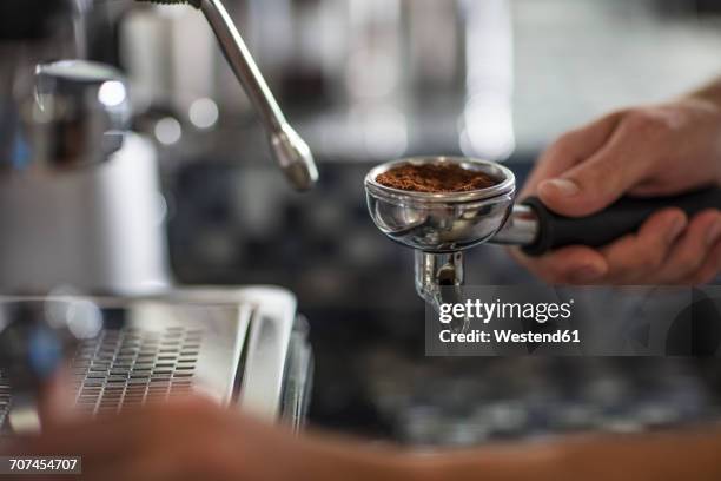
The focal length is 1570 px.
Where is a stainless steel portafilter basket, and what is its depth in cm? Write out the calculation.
Position in the image: (441, 222)
Edge pixels: (401, 243), (515, 183)
Size in pixels = sqrt((515 - 401)^2 + (243 - 183)^2) = 129 px
True size ≈ 6.0 cm
Distance from the camera = focal length * true size / size in pixels = 1570 * 6.0 / 129 = 73.0 cm
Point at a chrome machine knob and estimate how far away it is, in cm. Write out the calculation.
Position in the image: (77, 113)
Edge pixels: (47, 164), (105, 65)
Size in pixels = sqrt((105 - 47)^2 + (164 - 65)^2) = 115 px
True size ≈ 6.8 cm
Distance from the camera = focal length * true size / size in pixels = 1570 * 6.8 / 115 = 92.8 cm
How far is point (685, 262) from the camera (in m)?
0.866
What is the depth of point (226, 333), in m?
0.819
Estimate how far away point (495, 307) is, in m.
0.770
